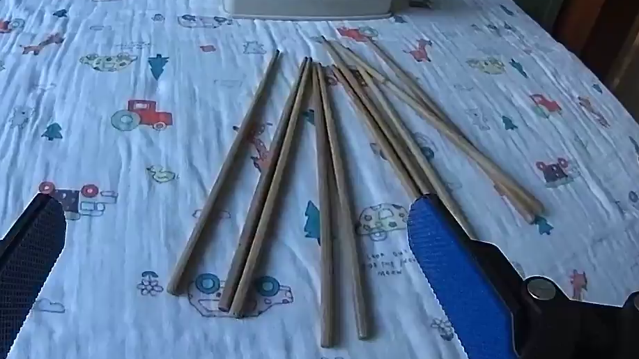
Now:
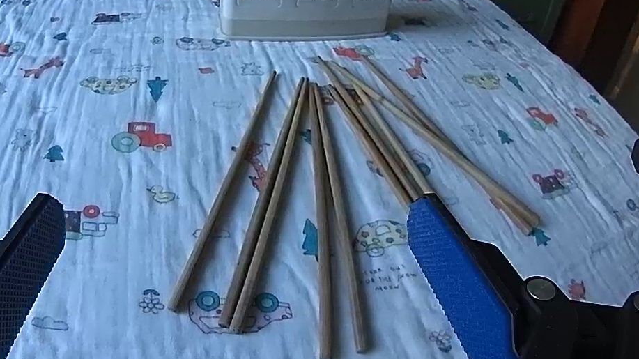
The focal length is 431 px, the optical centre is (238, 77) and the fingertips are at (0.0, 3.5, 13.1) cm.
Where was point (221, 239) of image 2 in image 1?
[222, 220]
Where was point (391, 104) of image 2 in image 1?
[395, 86]
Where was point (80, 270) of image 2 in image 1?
[77, 251]
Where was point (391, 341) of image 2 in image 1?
[392, 327]
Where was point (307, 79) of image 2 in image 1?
[310, 59]
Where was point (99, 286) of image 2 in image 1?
[97, 268]
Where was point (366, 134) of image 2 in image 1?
[369, 116]
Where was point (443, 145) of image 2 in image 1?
[447, 128]
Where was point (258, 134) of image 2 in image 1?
[260, 113]
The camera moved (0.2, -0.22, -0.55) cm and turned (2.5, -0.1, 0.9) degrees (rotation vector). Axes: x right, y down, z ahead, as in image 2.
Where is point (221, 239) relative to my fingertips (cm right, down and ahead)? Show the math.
In image 1: (222, 220)
Lens distortion: small
Without the rotation = (222, 220) rotated by (-2.5, 0.1, -0.9) degrees = (225, 241)
Parallax in x = 225 − 221 = 4 px, too small to triangulate
Depth by eye ≈ 25.2 cm
Right of the camera ≈ -1.0 cm
Down from the camera ≈ 9.9 cm
From the fingertips = (right, down, depth) − fingertips = (-1.0, 9.9, 25.2) − (0.0, 3.5, 13.1) = (-1.0, 6.4, 12.1) cm
If I closed now, would that point be between the fingertips? no
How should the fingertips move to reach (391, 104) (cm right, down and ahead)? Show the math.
In image 1: (395, 86)
Lens distortion: small
Without the rotation = (395, 86) rotated by (-2.5, 0.1, -0.9) degrees = (396, 102)
Parallax in x = 396 − 391 = 5 px, too small to triangulate
Depth by eye ≈ 35.2 cm
Right of the camera ≈ 13.1 cm
Down from the camera ≈ 2.3 cm
From the fingertips = (right, down, depth) − fingertips = (13.1, 2.3, 35.2) − (0.0, 3.5, 13.1) = (13.1, -1.2, 22.1) cm
If I closed now, would that point be between the fingertips? no
